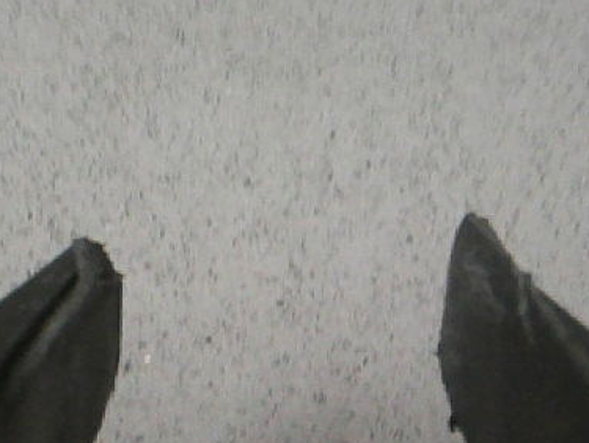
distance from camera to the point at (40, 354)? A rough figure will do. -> 3 in or so.
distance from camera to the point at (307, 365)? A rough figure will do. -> 11 in or so.
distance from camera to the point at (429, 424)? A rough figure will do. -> 11 in or so.
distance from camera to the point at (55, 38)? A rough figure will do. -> 13 in or so.
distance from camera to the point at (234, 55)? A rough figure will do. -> 13 in or so.
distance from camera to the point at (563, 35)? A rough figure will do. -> 13 in or so.
